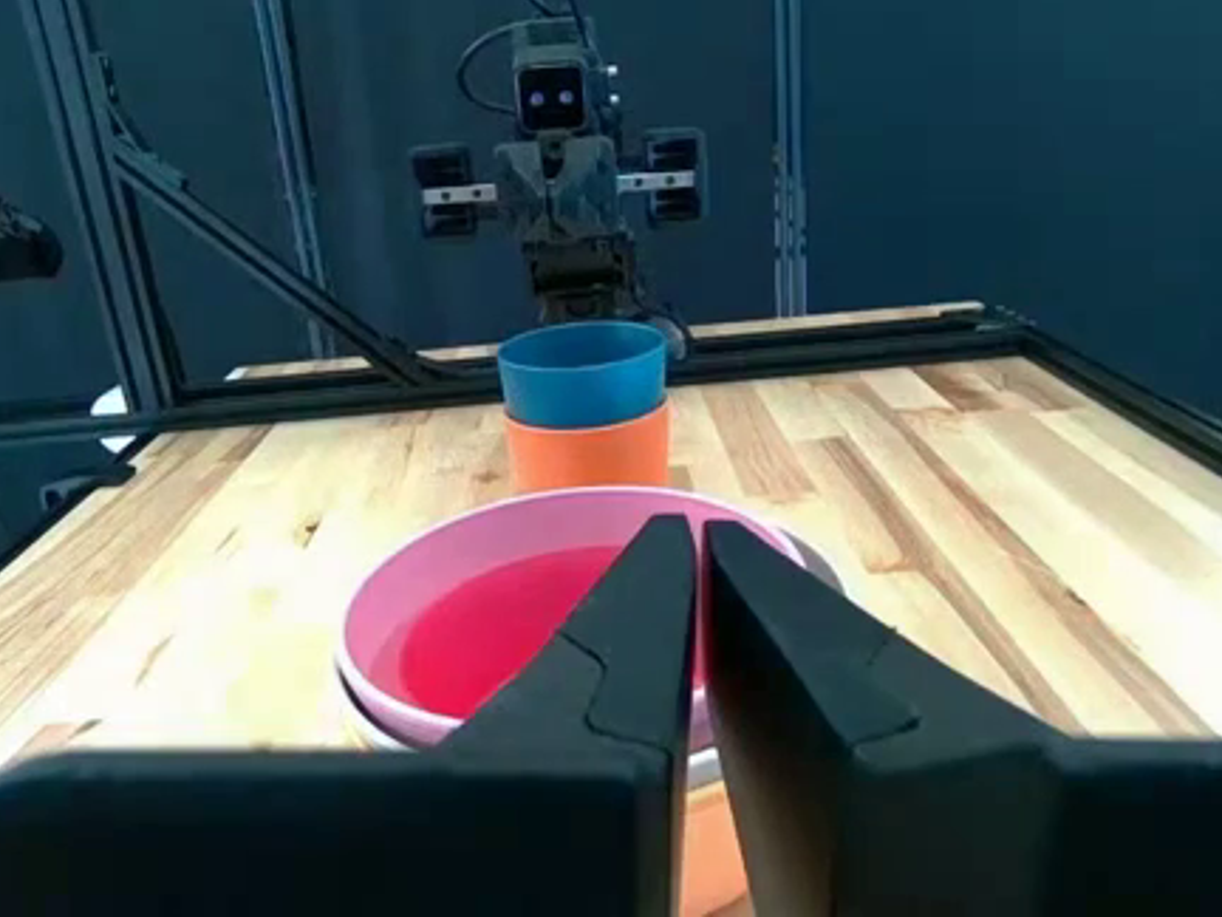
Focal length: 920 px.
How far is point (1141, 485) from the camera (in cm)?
52.1
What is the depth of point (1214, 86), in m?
1.27
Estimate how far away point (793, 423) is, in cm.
66.7
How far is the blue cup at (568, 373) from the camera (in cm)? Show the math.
True size ≈ 7.0 cm
Edges: (502, 373), (663, 373)
Size in pixels = 663 - 502 = 161 px
Depth = focal length · true size / size in pixels = 920 · 7.0 / 161 = 40.0 cm
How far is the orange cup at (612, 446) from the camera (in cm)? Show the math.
True size ≈ 7.1 cm
Edges: (511, 451), (669, 444)
Size in pixels = √((669 - 511)² + (451 - 444)²) = 158 px
Depth = focal length · true size / size in pixels = 920 · 7.1 / 158 = 41.3 cm
